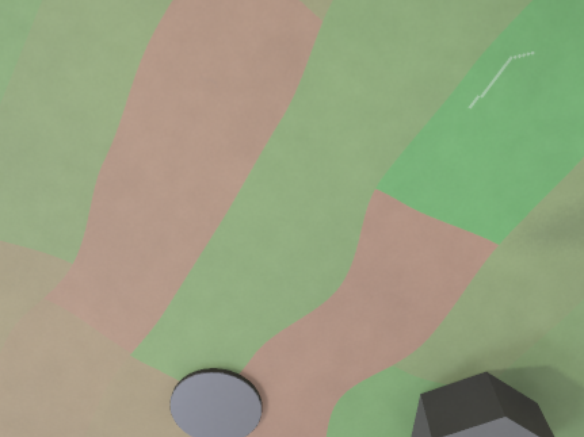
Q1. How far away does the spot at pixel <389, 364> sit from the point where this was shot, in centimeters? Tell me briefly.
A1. About 15.9 centimetres from the camera.

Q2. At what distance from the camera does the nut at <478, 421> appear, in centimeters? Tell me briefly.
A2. Estimated at 14.6 centimetres.

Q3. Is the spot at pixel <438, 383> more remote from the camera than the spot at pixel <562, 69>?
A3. Yes

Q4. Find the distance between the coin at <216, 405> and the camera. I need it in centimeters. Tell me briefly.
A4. Looks like 16.3 centimetres.

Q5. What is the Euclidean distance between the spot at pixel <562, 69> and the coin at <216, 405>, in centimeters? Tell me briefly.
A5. roughly 11.9 centimetres

